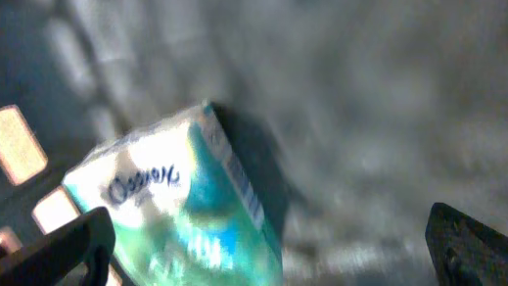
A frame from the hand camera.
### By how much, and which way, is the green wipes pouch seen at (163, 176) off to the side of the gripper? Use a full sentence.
The off-center distance of the green wipes pouch seen at (163, 176) from the gripper centerline is 35 millimetres to the left.

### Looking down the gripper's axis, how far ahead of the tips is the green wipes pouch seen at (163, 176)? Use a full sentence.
Counting only the direction the gripper points, the green wipes pouch seen at (163, 176) is ahead of the jaw tips by 13 millimetres.

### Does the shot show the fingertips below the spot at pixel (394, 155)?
Yes.

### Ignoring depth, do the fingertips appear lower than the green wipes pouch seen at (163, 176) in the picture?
Yes.

